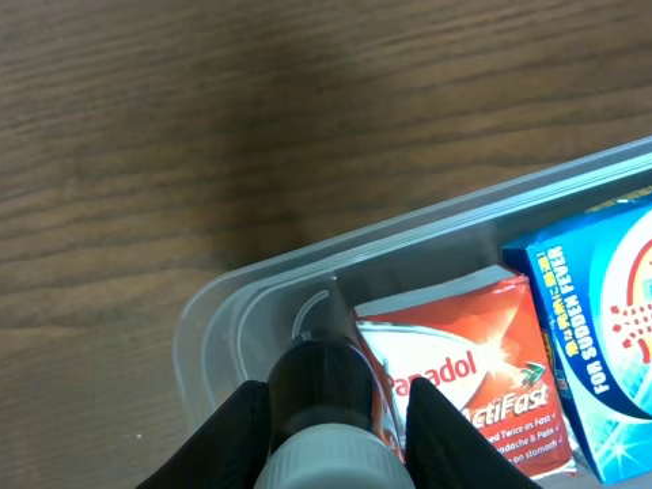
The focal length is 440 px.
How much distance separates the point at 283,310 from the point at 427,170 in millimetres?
94

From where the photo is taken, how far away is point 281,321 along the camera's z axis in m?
0.202

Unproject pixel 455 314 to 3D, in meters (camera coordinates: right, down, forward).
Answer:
(0.048, 0.026, 0.163)

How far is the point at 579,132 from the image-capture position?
211 millimetres

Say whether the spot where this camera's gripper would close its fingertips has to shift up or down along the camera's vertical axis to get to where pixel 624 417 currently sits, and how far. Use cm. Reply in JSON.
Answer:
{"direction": "down", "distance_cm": 3.4}

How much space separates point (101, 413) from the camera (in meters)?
0.201

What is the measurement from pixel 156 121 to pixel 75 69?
0.048m

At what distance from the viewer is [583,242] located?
17.5 centimetres

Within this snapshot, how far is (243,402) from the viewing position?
8.0 centimetres

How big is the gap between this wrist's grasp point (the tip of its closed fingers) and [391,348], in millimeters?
71

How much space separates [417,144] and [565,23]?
0.096m

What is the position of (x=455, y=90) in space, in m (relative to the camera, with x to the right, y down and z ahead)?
(0.062, -0.074, 0.212)

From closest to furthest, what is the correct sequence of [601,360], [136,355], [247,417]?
[247,417] < [601,360] < [136,355]

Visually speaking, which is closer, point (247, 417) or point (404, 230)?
point (247, 417)

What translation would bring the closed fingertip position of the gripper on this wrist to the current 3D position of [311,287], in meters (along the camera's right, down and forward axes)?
(-0.006, -0.014, 0.108)

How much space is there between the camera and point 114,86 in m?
0.211

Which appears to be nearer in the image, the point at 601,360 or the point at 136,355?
the point at 601,360

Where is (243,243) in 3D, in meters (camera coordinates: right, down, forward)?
(-0.038, 0.000, 0.206)

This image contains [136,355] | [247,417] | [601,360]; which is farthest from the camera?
[136,355]

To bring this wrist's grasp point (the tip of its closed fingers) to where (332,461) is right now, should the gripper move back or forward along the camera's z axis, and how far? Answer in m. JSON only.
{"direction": "back", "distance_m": 0.029}

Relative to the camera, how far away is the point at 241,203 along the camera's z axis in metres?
0.208

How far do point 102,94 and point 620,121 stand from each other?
0.250 meters

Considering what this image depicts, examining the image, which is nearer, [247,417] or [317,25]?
[247,417]

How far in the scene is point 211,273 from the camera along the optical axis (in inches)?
8.08

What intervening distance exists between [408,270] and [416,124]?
0.070 m

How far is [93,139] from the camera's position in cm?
20.9

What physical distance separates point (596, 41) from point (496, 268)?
0.424 feet
